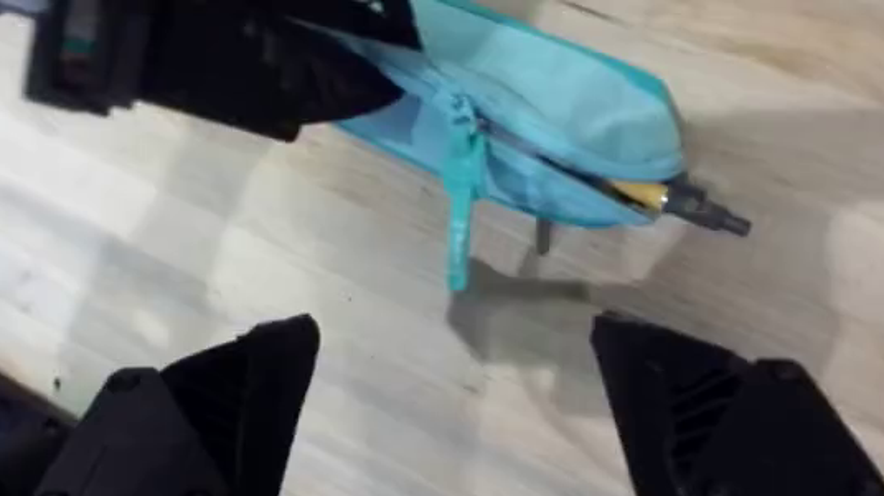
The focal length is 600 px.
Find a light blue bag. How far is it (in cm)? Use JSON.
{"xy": [518, 104], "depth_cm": 23.1}
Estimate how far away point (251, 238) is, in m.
0.381
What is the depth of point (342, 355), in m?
0.375
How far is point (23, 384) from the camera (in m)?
0.473
